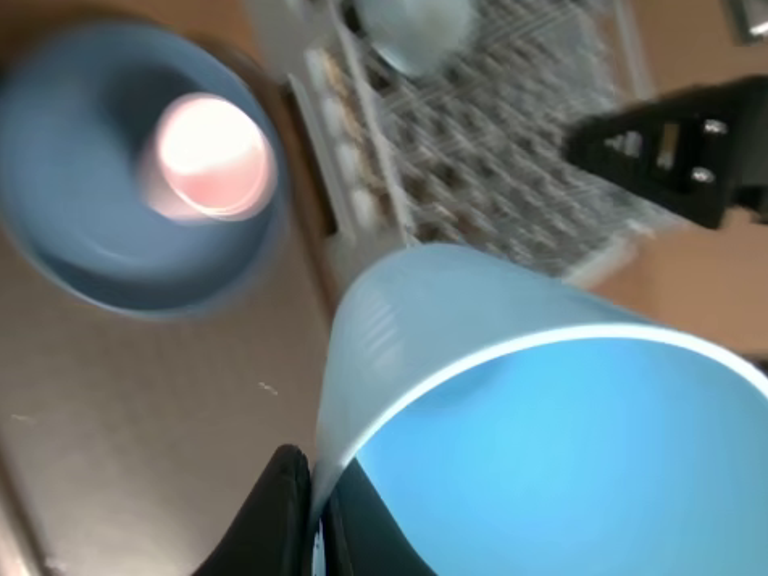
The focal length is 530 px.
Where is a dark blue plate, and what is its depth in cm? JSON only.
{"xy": [75, 105], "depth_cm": 37.1}
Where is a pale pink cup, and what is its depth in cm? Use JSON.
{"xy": [208, 163], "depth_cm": 34.1}
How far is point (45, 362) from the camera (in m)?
0.356
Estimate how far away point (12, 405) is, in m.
0.343
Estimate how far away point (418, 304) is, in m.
0.100
